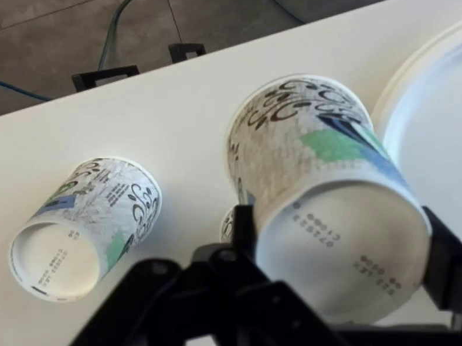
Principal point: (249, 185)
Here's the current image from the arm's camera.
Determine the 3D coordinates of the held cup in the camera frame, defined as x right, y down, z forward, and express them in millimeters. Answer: (32, 28, 149)
